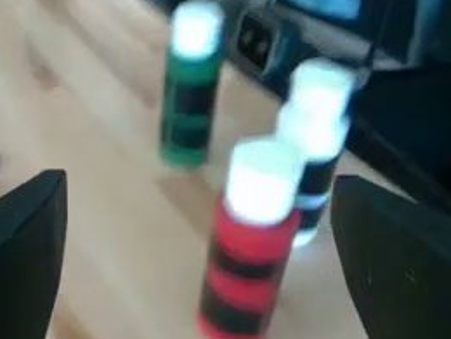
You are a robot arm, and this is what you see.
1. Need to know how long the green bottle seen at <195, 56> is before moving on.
10.5 centimeters or so.
